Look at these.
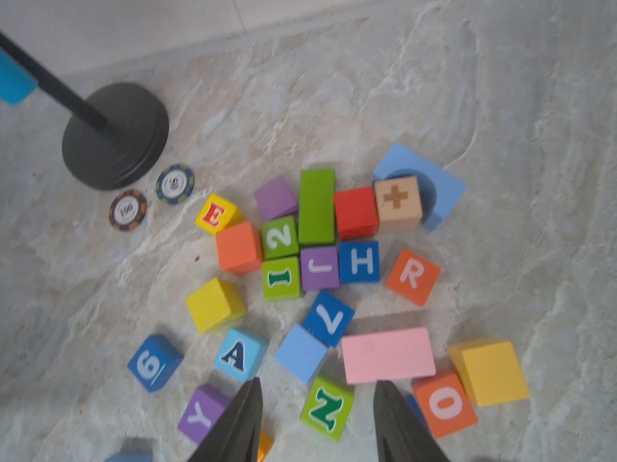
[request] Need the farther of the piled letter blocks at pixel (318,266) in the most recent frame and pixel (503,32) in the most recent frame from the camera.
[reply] pixel (503,32) in the most recent frame
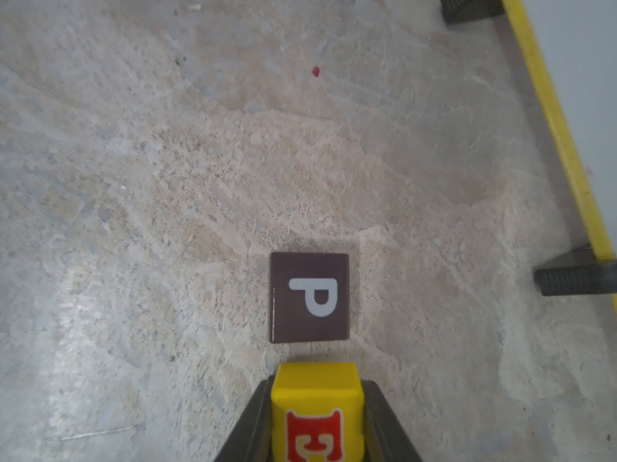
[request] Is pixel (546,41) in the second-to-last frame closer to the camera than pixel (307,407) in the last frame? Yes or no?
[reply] no
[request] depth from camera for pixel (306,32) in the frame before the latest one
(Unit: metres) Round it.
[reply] ~0.29 metres
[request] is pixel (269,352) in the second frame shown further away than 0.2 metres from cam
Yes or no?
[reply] no
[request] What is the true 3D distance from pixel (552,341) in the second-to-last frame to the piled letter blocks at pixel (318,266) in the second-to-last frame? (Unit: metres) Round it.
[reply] ~0.17 metres
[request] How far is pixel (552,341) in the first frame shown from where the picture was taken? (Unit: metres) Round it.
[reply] ~0.17 metres
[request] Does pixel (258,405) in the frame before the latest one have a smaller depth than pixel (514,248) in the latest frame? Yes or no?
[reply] yes
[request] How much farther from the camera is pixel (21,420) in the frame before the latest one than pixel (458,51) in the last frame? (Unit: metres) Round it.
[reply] 0.08 metres
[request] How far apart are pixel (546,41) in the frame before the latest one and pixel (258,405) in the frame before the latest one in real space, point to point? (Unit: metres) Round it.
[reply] ~0.35 metres
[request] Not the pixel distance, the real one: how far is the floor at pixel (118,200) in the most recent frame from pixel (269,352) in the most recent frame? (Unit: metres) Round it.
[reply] ~0.08 metres
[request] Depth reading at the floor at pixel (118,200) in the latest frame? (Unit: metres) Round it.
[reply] ~0.11 metres
